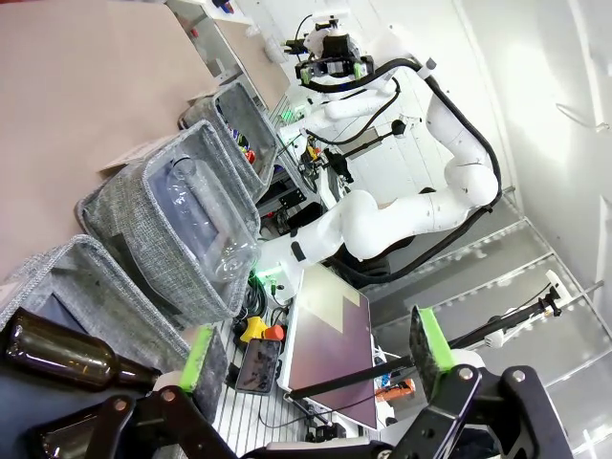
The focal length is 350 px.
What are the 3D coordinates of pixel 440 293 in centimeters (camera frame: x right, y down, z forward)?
(132.7, 57.3, 323.0)

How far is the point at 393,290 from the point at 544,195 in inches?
72.41

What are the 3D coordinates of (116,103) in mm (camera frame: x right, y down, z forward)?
(-313, -216, 481)

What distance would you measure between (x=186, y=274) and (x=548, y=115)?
270.8 cm

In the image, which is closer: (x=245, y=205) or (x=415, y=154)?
(x=245, y=205)

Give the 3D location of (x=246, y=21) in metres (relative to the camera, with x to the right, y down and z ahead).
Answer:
(-0.427, -1.513, 2.102)

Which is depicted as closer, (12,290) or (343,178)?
(12,290)

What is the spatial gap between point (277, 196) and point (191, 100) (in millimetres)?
1429

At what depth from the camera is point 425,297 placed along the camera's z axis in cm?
329.8

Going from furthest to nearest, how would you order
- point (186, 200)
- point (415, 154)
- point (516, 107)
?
point (415, 154) → point (516, 107) → point (186, 200)

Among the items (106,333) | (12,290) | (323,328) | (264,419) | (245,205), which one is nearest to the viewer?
(12,290)

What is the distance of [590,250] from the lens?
2092mm

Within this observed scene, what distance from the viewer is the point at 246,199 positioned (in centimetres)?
63.3

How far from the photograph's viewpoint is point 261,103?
172.4 centimetres

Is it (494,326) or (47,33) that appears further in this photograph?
(494,326)

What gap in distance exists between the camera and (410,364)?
60.8 centimetres

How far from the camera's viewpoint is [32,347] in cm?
19.8

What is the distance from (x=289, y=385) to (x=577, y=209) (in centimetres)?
262.1

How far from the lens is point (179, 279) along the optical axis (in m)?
0.38

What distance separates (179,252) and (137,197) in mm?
76

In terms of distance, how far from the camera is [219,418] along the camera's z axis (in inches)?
24.14

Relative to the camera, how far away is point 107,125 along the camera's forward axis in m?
0.45

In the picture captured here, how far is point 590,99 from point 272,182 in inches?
84.29
